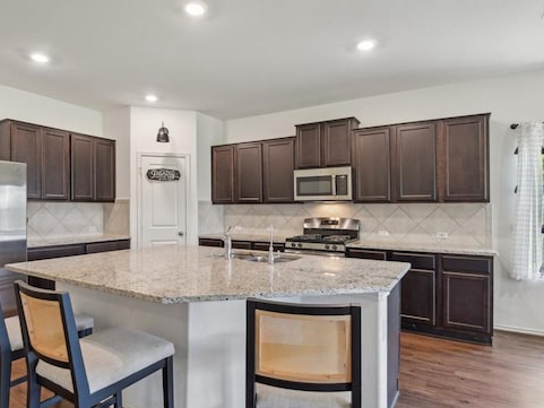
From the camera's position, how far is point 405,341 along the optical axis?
3559 mm

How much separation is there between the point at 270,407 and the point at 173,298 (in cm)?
59

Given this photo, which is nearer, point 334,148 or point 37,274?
point 37,274

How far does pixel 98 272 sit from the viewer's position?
207 cm

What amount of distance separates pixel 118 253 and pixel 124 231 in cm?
203

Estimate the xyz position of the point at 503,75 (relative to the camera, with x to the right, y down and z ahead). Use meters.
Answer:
(2.45, -1.37, 3.94)

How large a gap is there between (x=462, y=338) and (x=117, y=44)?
4.18m

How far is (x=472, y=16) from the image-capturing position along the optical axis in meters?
2.68

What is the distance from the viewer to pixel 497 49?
3.27 m

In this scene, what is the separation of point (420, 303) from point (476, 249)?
766 mm

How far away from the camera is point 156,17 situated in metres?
2.59

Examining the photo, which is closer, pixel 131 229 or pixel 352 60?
pixel 352 60

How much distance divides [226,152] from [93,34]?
8.94 feet

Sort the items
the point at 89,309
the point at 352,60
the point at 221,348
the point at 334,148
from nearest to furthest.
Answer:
the point at 221,348 < the point at 89,309 < the point at 352,60 < the point at 334,148

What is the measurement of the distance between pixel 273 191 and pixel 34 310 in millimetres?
3699

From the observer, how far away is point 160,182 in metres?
4.94

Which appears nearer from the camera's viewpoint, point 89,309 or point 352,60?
point 89,309

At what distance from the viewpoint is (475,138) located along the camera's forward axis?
148 inches

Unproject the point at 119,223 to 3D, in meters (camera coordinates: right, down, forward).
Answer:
(-2.13, 0.27, 4.91)

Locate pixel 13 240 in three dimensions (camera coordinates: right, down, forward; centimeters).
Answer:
(-251, 35, 336)

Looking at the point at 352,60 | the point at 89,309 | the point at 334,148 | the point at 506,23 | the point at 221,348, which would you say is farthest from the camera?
the point at 334,148

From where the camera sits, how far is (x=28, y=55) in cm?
317

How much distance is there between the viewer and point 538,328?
3795mm
